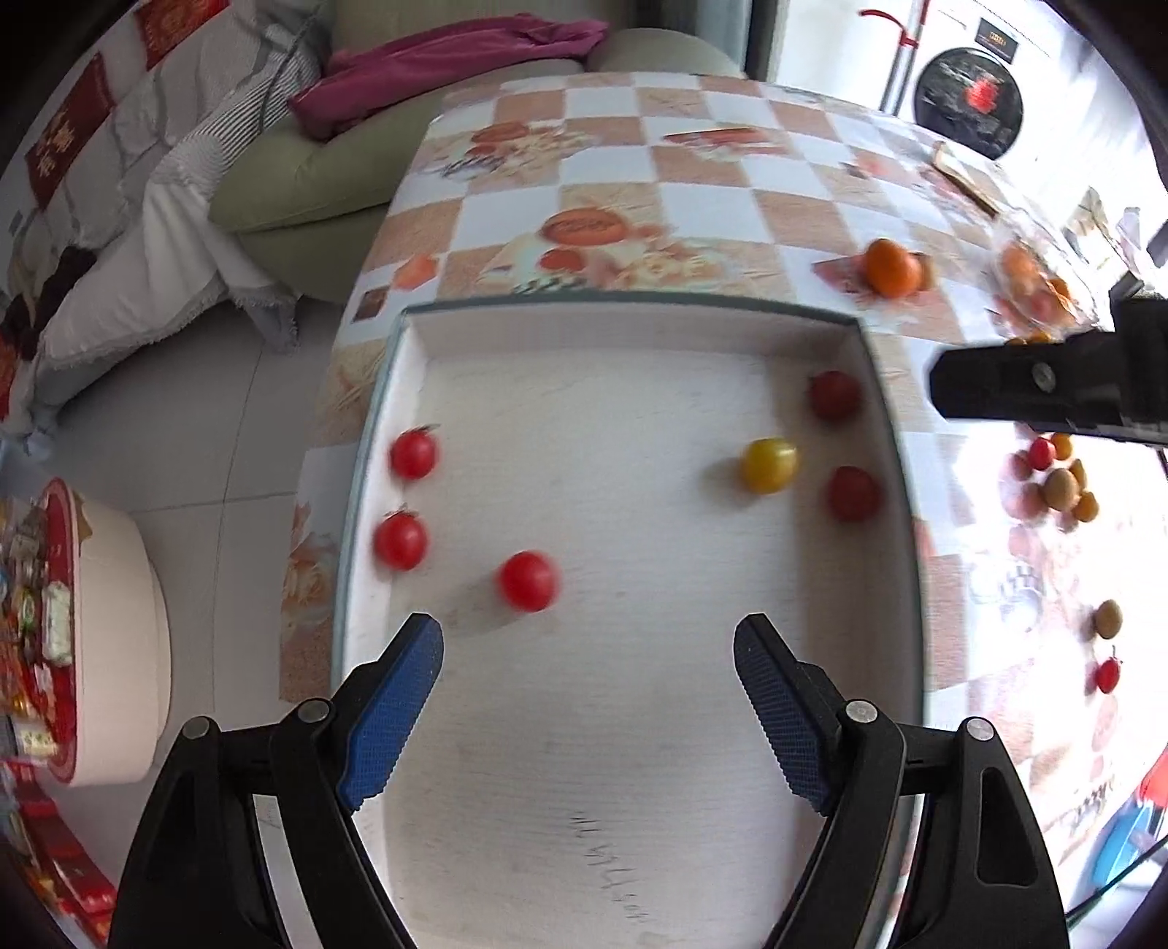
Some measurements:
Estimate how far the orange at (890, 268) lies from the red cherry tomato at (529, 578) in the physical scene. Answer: That's roughly 253 millimetres.
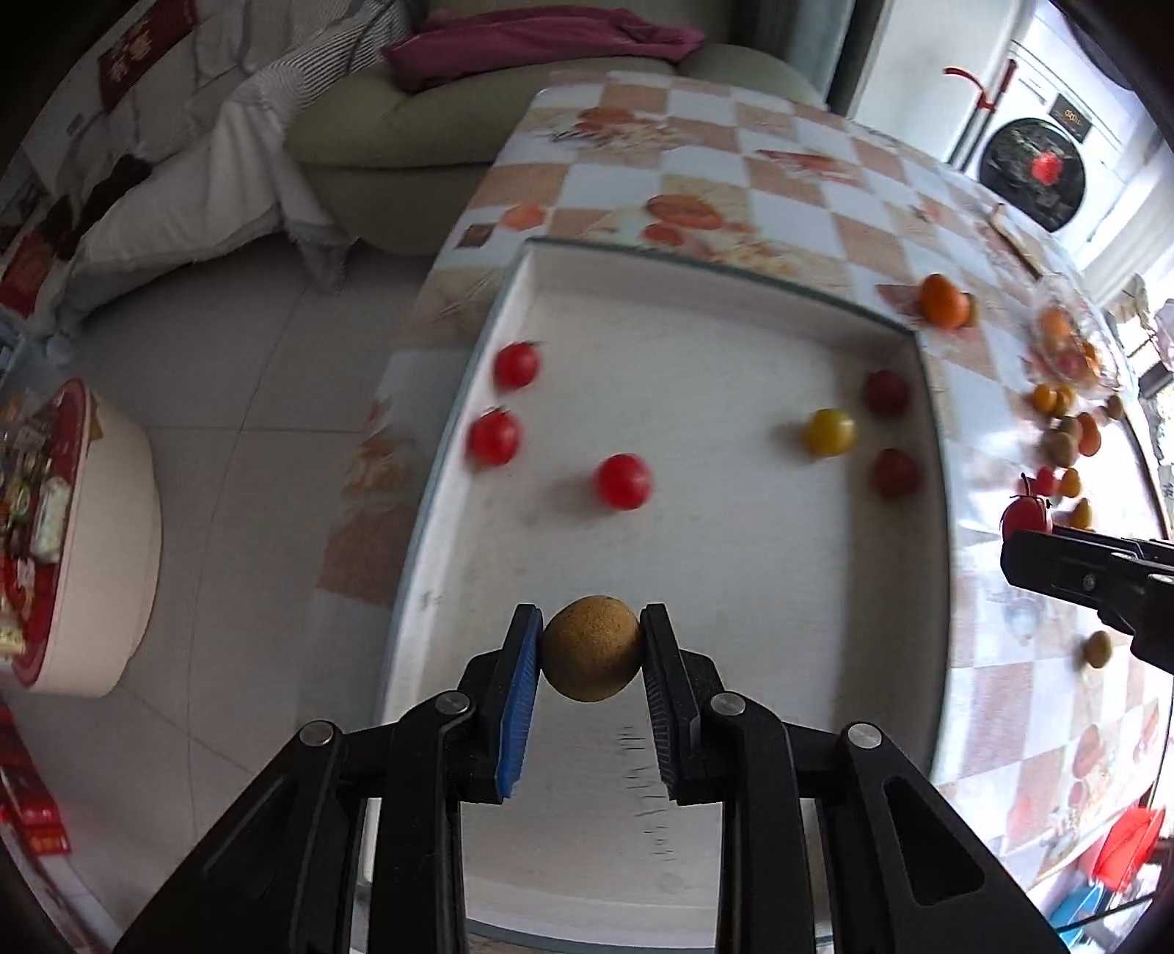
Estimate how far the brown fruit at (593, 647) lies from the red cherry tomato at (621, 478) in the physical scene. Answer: That's roughly 77 millimetres.
